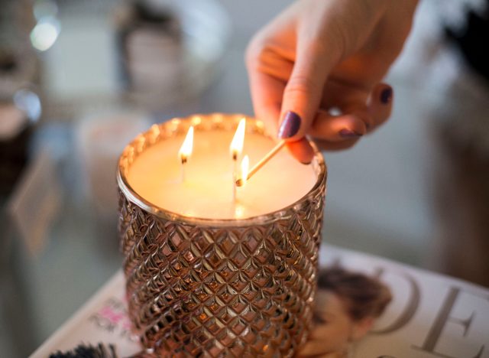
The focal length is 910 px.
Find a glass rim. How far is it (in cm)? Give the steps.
Pixel: (215, 222)
Endpoints: (118, 185), (325, 183)
Apparent span = √((325 - 118)² + (185 - 183)²) = 207 px
True span ≈ 9.5 cm
Distance = focal length · true span / apparent span = 910 · 9.5 / 207 = 41.8 cm
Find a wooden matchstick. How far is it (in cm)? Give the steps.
Pixel: (261, 162)
Endpoints: (237, 186), (284, 141)
Apparent span = √((284 - 237)² + (186 - 141)²) = 65 px
True span ≈ 3.3 cm
Distance = focal length · true span / apparent span = 910 · 3.3 / 65 = 46.2 cm
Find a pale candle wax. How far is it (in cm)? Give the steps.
Pixel: (218, 177)
Endpoints: (127, 174), (315, 180)
Apparent span = √((315 - 127)² + (180 - 174)²) = 188 px
True span ≈ 9.6 cm
Distance = focal length · true span / apparent span = 910 · 9.6 / 188 = 46.5 cm
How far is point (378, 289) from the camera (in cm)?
52.6
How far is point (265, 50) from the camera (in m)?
0.54
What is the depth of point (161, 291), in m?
0.43
